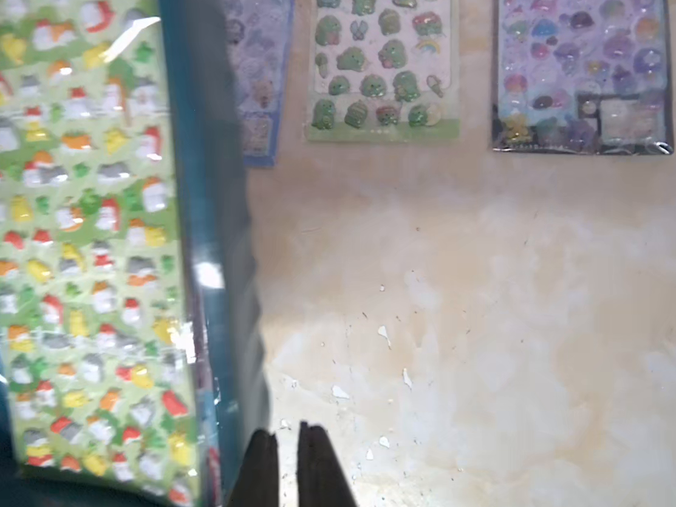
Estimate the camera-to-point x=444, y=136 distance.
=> 26.0 cm
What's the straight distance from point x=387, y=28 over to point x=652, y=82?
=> 15.6 cm
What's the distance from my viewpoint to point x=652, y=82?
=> 25.4 cm
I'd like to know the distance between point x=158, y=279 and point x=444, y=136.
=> 19.0 cm
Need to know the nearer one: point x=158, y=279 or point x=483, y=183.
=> point x=158, y=279
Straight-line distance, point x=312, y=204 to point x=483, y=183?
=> 10.5 cm
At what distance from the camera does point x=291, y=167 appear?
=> 26.4 cm
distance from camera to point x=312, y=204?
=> 26.2 cm
